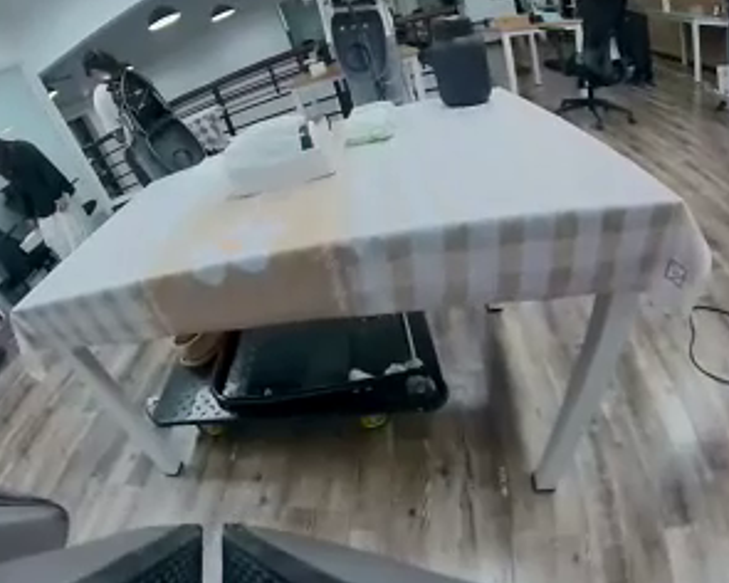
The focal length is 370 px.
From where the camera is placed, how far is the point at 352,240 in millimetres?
505

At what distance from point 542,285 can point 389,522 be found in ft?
2.286

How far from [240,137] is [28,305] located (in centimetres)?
58.5

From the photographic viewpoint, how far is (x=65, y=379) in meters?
1.520

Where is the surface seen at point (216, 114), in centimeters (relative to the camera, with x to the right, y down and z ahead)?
(-132.0, -178.4, 335.4)

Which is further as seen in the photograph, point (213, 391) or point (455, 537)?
point (213, 391)

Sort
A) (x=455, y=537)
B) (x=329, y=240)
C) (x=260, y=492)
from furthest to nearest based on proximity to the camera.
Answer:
(x=260, y=492) → (x=455, y=537) → (x=329, y=240)

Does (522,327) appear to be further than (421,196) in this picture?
Yes

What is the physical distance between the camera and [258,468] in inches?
40.39

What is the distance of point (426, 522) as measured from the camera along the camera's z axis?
0.875m

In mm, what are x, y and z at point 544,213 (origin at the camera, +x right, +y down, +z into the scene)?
(222, -95, 478)

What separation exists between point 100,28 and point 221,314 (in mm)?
4820

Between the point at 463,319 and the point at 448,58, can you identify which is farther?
the point at 463,319

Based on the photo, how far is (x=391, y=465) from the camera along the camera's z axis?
1015mm

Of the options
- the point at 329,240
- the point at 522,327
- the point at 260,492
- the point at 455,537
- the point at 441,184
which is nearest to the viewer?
the point at 329,240

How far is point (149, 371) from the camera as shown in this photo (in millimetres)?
1481

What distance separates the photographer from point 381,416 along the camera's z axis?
3.590 ft

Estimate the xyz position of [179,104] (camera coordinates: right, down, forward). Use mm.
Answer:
(-1999, -2305, 3884)

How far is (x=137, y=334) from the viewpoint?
605mm

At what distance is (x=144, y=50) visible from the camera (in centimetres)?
383.1

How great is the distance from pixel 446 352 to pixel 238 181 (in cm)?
92.8

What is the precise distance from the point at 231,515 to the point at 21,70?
5329 millimetres

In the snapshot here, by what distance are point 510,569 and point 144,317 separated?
971mm
